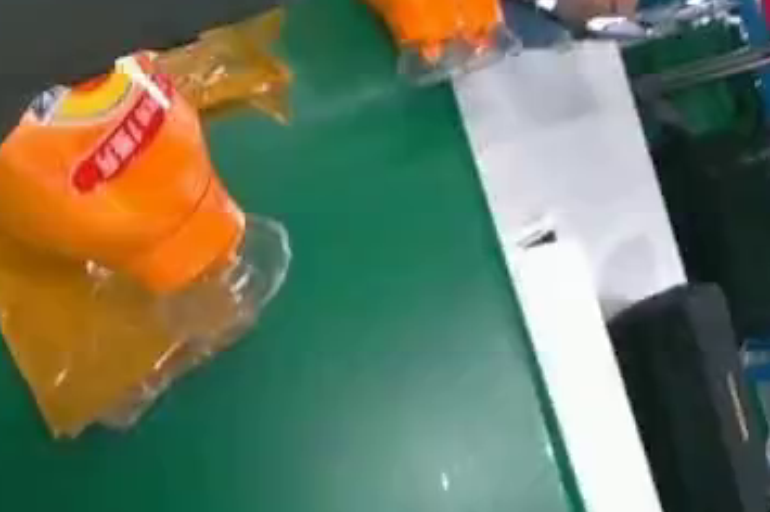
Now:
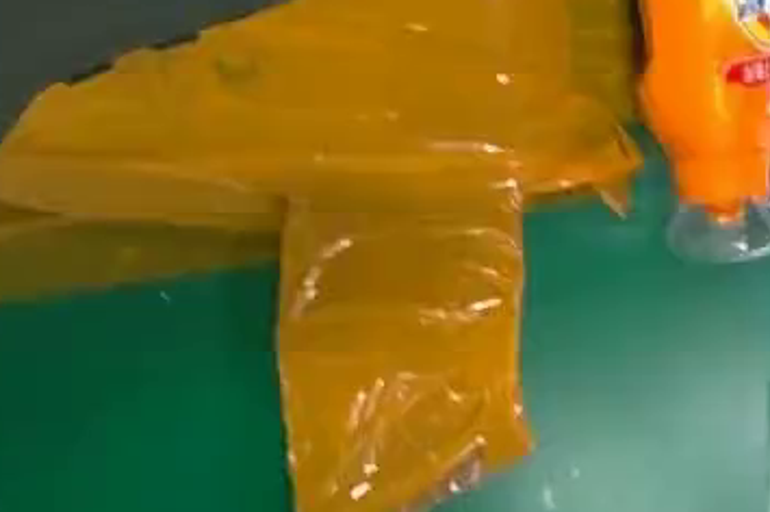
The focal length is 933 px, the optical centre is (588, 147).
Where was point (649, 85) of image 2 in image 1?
hidden
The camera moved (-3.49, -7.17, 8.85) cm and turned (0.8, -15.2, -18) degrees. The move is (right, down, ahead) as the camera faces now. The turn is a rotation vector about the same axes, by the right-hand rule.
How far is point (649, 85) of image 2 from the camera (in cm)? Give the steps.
Same point in image 1: hidden, so can't triangulate
Depth by eye ≈ 45.7 cm
